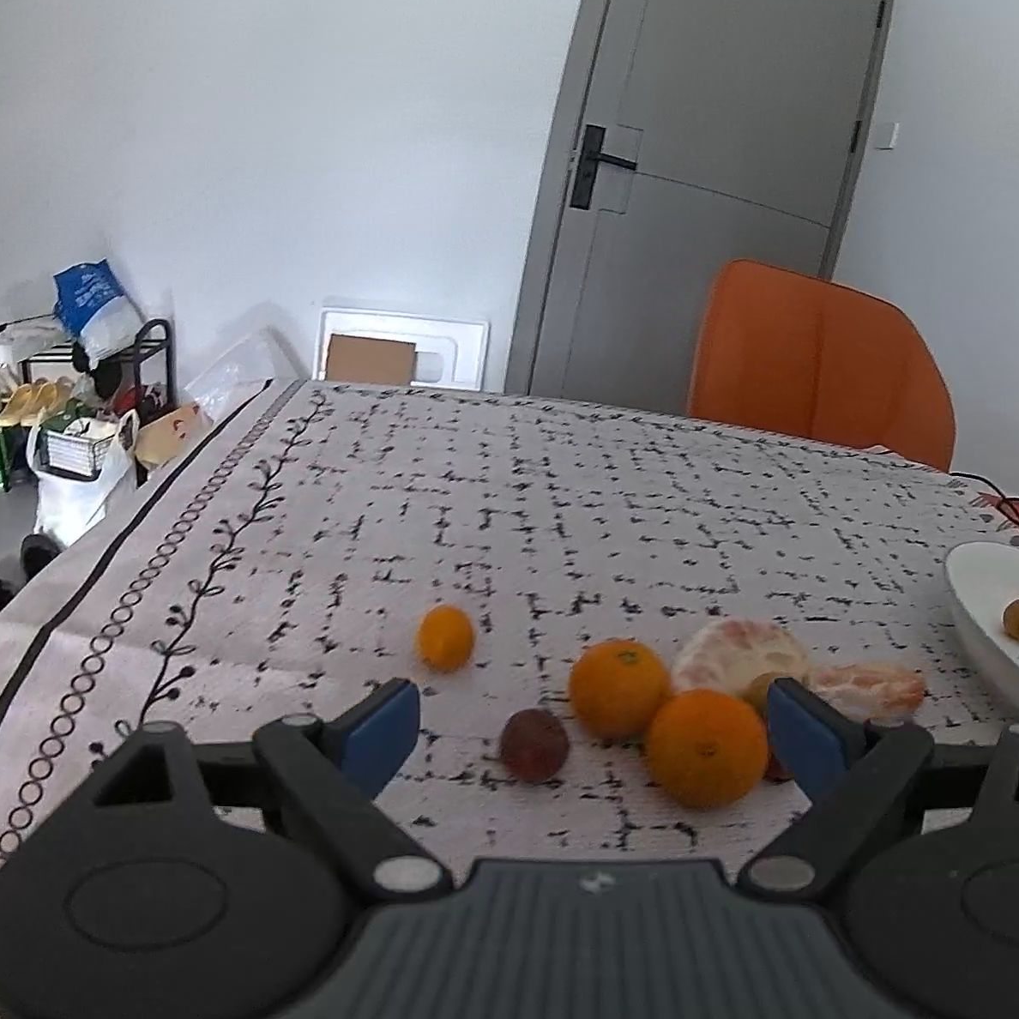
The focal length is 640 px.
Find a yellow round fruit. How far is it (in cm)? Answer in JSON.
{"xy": [447, 630], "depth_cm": 24.3}
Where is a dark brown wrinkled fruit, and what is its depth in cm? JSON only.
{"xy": [533, 747], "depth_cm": 20.4}
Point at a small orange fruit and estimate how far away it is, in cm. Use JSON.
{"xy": [704, 743], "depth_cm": 20.0}
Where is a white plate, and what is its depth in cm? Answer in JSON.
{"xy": [985, 576], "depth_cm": 37.2}
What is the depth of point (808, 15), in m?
1.298
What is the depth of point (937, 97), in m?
1.174
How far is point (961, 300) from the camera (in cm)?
119.8
